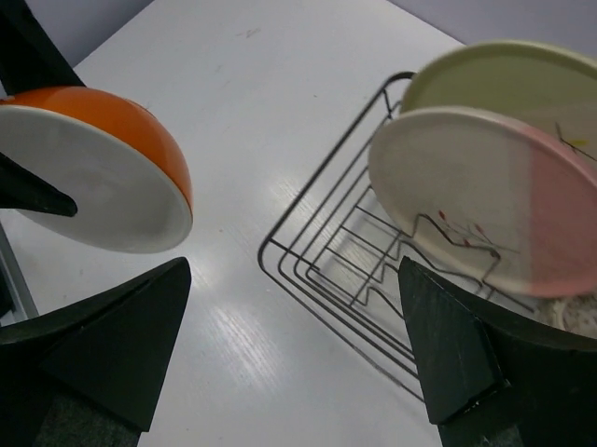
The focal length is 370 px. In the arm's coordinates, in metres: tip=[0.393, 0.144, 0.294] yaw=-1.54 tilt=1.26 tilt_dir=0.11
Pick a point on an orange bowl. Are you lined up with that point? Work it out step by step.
Orange bowl: pixel (86, 140)
Spot straight below the gripper: (365, 330)
Error right in the picture ≈ -0.087 m
Error up in the picture ≈ 0.055 m
Picture right, in the arm's axes = (cos(yaw), sin(yaw)) = (cos(-1.54), sin(-1.54)) = (0.031, -1.000)
Picture up, in the arm's axes = (-sin(yaw), cos(yaw)) = (1.000, 0.031)
Move = error right × picture right + error up × picture up = -0.087 × (0.031, -1.000) + 0.055 × (1.000, 0.031) = (0.052, 0.089) m
New position = tip + move = (0.393, 0.144) + (0.052, 0.089) = (0.445, 0.233) m
Distance to move = √(0.052² + 0.089²) = 0.103 m
Lined up (within 0.02 m)? 0.103 ≥ 0.02, so no
